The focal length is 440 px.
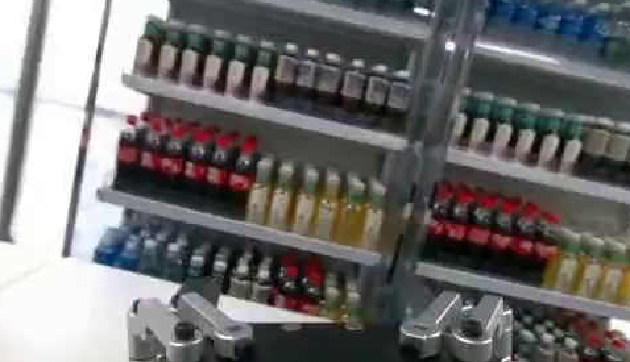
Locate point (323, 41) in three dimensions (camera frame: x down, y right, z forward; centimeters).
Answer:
(-50.6, 2.8, 157.4)

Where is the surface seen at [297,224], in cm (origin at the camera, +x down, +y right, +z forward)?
(13.3, -5.7, 133.9)

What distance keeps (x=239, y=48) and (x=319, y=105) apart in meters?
0.30

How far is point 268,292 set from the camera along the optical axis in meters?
1.34

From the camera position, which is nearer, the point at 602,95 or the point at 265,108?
the point at 265,108

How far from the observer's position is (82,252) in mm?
1603

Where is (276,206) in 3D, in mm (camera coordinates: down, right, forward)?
(76, -121, 1328)

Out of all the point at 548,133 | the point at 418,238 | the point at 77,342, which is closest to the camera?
the point at 77,342

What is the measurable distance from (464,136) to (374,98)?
30.7cm

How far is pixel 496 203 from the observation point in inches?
56.46

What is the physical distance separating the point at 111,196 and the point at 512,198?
4.257ft

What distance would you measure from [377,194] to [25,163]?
1.59 metres

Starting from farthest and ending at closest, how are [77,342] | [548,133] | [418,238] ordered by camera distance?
[548,133] > [418,238] > [77,342]

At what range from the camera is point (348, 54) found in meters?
1.59

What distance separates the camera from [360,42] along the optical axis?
1.55m

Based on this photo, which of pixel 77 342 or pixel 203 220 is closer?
pixel 77 342

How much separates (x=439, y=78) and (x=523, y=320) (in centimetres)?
88.3

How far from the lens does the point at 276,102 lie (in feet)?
4.48

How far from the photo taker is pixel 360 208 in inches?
53.35

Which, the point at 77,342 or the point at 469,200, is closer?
the point at 77,342

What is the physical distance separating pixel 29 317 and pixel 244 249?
3.582 ft

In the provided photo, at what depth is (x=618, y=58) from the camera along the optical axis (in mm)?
1418

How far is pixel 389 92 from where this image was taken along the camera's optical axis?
136.3 centimetres
